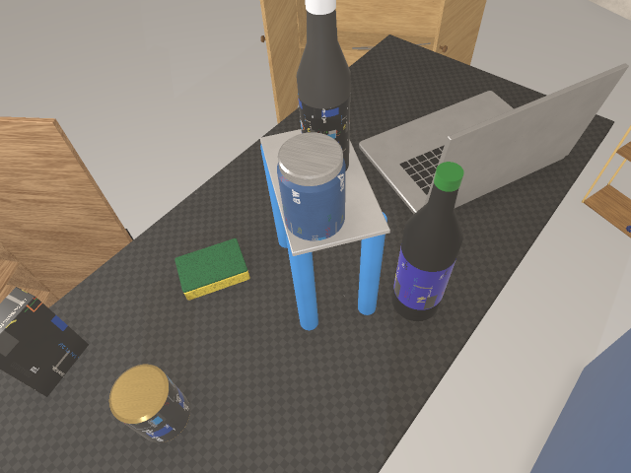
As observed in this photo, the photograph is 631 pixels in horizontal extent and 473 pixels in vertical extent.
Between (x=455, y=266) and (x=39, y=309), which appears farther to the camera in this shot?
(x=455, y=266)

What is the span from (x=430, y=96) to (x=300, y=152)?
67.9 centimetres

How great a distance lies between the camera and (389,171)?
912mm

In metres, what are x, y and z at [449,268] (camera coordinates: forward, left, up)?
(0.623, -0.178, -0.043)

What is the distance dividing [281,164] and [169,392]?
328 mm

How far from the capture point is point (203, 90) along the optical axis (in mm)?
2622

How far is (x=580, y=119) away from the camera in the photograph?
2.675 feet

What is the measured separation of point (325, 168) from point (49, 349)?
0.49 metres

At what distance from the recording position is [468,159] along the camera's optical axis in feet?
2.41

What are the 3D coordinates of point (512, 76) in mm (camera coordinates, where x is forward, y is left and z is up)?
(2568, -1083, 882)

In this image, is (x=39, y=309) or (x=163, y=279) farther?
(x=163, y=279)

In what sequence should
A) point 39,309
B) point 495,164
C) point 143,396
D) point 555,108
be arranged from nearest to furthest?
point 143,396
point 39,309
point 555,108
point 495,164

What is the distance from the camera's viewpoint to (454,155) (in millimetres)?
701

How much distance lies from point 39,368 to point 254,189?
0.47 m

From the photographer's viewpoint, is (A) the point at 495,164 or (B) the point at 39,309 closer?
(B) the point at 39,309

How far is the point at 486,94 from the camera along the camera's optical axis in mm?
1035

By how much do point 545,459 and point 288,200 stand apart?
4.259 feet

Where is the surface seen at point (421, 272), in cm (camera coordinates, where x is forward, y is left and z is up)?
(62.3, -14.1, -4.8)

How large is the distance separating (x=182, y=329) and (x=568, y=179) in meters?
0.76

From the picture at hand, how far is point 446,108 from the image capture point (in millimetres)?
1013

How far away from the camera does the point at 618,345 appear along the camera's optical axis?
136.3 cm

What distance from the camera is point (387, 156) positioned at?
93.7cm

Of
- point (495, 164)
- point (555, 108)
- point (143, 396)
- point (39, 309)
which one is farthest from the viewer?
point (495, 164)
